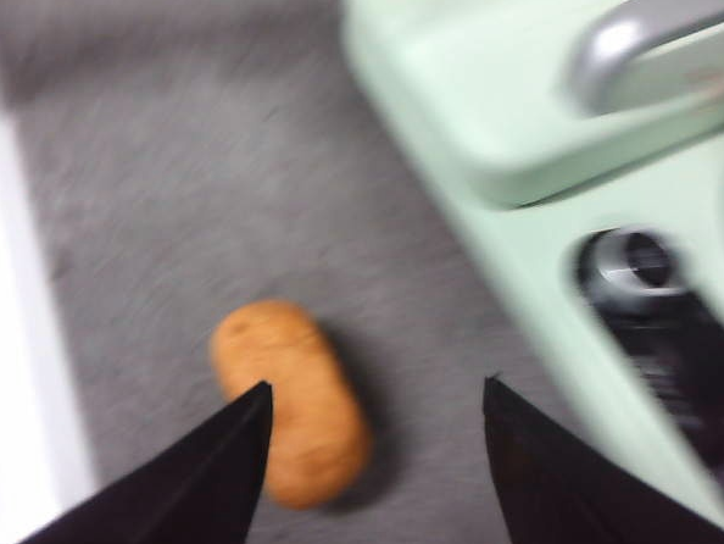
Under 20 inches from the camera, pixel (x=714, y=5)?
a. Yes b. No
a
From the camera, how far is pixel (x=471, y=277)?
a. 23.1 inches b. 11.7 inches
b
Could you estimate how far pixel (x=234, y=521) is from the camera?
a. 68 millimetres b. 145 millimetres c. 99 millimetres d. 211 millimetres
c
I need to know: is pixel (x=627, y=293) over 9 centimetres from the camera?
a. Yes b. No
a
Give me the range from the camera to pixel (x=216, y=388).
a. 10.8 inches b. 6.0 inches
a
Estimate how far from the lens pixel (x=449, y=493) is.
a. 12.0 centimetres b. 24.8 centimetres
b
